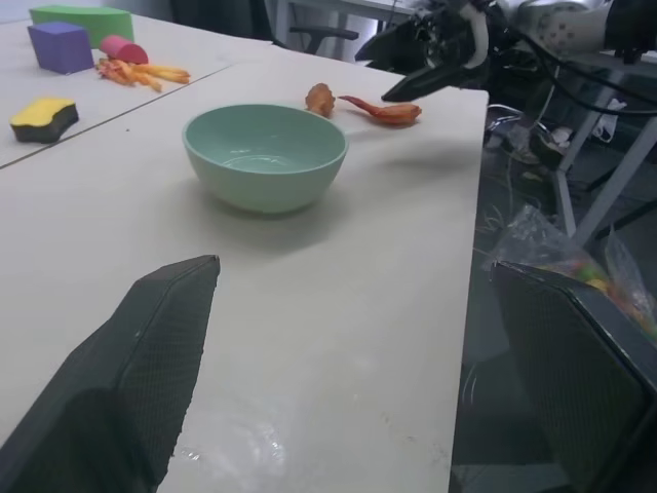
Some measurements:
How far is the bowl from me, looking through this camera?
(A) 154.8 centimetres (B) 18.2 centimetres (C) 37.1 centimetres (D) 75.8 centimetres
(C)
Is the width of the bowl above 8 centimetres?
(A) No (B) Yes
(B)
